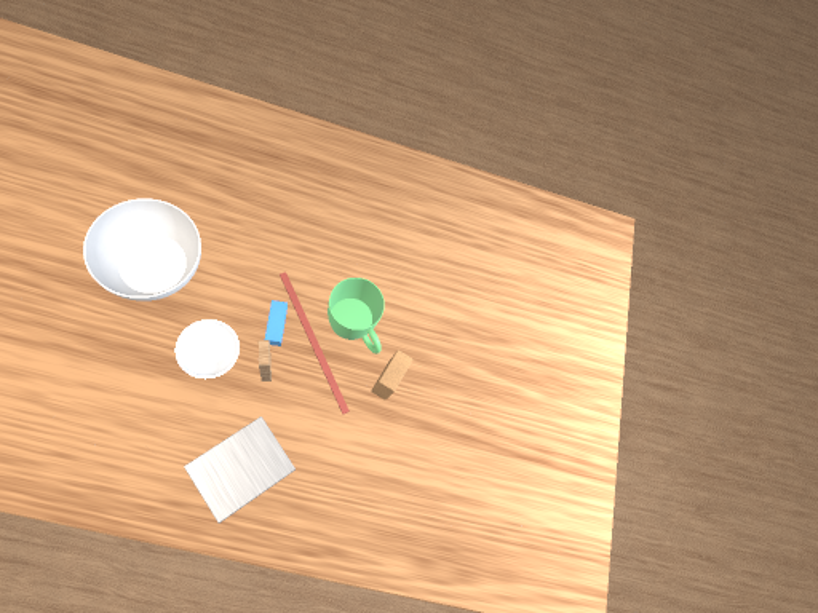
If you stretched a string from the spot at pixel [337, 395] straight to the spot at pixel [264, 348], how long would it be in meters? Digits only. 0.16
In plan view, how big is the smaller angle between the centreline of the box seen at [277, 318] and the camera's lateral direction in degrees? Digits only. 85
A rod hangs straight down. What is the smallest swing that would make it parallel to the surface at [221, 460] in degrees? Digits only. 90
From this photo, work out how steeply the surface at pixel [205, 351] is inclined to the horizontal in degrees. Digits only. 2
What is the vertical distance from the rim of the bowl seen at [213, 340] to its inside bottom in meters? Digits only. 0.02
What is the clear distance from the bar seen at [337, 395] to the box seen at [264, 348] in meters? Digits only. 0.06
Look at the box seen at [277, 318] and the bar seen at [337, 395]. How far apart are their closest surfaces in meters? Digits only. 0.01
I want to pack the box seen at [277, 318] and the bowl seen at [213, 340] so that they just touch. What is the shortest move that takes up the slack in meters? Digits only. 0.04
